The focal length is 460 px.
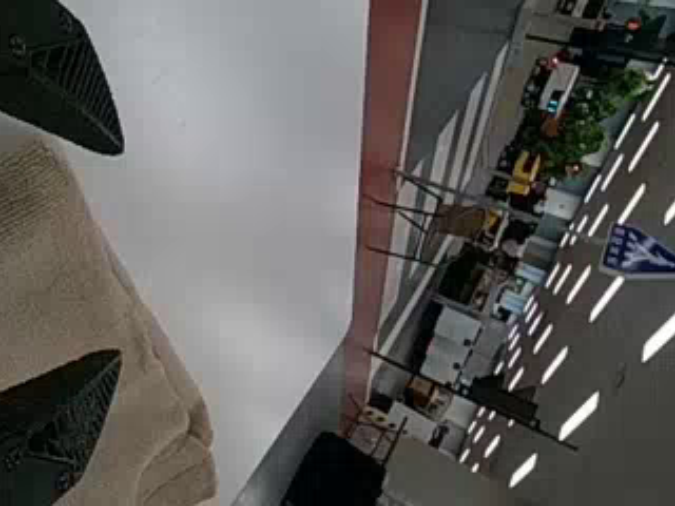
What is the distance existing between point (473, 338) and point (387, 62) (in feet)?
21.90

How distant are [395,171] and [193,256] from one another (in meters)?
3.46

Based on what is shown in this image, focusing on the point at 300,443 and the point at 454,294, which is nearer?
the point at 300,443

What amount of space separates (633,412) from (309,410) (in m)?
3.13

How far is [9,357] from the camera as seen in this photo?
0.23m

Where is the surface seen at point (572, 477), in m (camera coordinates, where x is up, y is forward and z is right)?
(-2.416, 5.121, 2.509)

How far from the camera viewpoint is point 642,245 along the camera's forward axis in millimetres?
3143

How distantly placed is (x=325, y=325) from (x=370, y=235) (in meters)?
3.09

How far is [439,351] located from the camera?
8644 millimetres

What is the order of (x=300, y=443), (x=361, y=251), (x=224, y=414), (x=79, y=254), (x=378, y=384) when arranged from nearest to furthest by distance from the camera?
(x=79, y=254), (x=224, y=414), (x=361, y=251), (x=300, y=443), (x=378, y=384)

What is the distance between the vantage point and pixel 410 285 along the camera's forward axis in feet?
20.36

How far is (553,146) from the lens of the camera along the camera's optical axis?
8.44 metres

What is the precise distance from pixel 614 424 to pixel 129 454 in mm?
5602

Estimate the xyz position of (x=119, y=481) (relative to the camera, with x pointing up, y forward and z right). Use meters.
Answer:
(-0.182, 0.346, -0.173)

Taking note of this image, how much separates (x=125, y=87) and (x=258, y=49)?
12.3cm

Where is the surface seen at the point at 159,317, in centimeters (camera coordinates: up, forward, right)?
(-5.1, 34.8, -14.0)

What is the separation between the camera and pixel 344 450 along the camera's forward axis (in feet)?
15.31

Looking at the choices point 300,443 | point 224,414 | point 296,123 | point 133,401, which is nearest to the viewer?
point 133,401

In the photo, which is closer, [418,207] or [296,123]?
[296,123]

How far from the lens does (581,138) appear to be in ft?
27.44

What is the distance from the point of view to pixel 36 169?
0.20 meters

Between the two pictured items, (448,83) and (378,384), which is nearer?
(448,83)

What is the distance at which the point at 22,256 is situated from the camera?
205 millimetres
